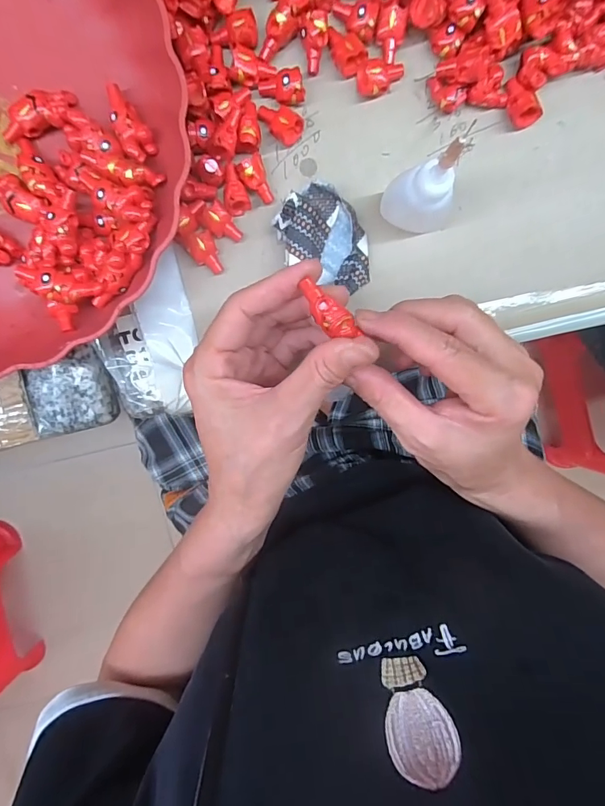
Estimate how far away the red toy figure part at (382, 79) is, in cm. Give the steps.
Edge pixels: (355, 77), (402, 77)
Physical span ≈ 2.7 cm
Span in the image = 402 - 355 = 47 px
Focal length ≈ 440 px
Distance = focal length * physical span / span in the image = 440 * 2.7 / 47 = 25.3 cm
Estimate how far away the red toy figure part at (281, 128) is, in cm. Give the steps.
Edge pixels: (258, 119), (304, 119)
Physical span ≈ 2.6 cm
Span in the image = 304 - 258 = 46 px
Distance = focal length * physical span / span in the image = 440 * 2.6 / 46 = 24.9 cm
